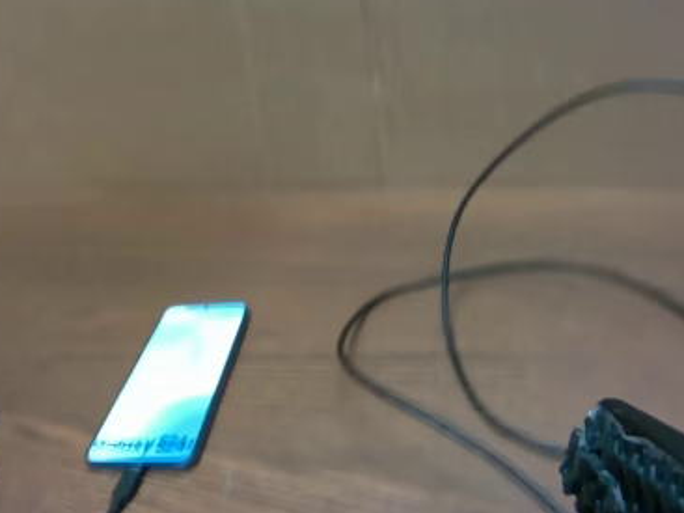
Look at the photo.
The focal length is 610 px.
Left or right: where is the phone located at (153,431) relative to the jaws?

Left.

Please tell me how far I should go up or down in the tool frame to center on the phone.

Down by 22.2 centimetres.

